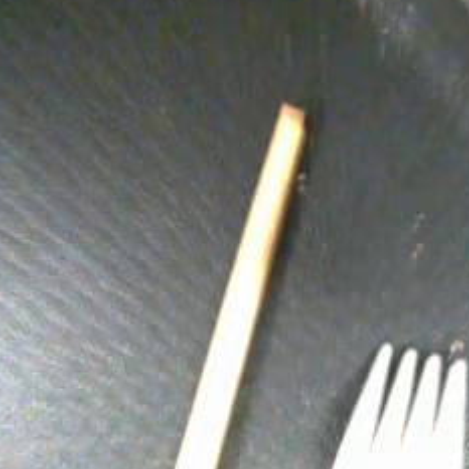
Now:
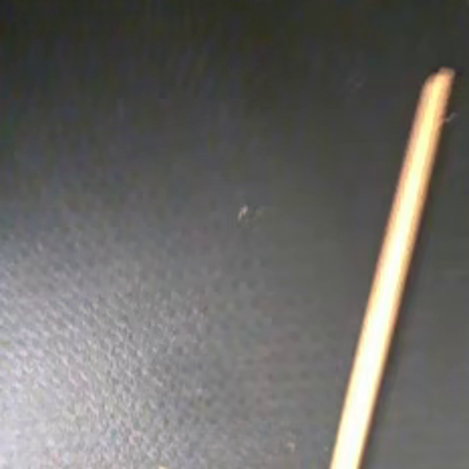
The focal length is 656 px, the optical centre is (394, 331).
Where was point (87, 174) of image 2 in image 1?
out of view
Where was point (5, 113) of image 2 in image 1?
out of view
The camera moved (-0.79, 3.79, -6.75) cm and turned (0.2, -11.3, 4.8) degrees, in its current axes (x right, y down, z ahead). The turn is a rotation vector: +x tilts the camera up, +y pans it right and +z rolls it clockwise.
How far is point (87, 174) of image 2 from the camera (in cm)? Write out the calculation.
Match in image 1: out of view, so can't triangulate
Depth ≈ 23.4 cm
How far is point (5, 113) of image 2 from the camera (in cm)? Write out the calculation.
Match in image 1: out of view, so can't triangulate
Depth ≈ 23.5 cm
